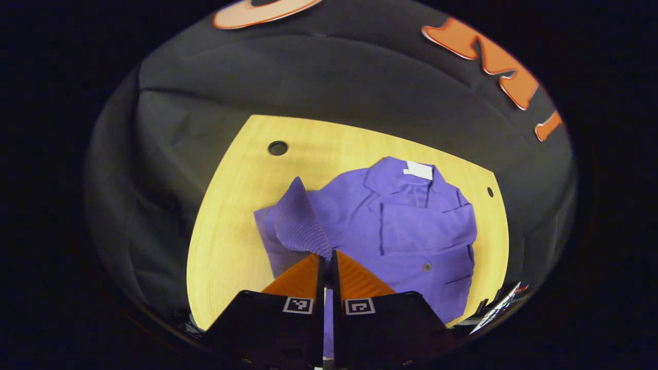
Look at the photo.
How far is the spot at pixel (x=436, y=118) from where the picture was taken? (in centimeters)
35.1 cm
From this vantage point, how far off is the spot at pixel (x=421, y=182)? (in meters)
0.436 m
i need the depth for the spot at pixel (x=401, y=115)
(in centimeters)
38.2 cm
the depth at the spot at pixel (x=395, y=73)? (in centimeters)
24.7 cm
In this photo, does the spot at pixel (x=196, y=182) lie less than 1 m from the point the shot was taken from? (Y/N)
Y
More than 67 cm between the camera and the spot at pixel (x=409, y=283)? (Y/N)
N
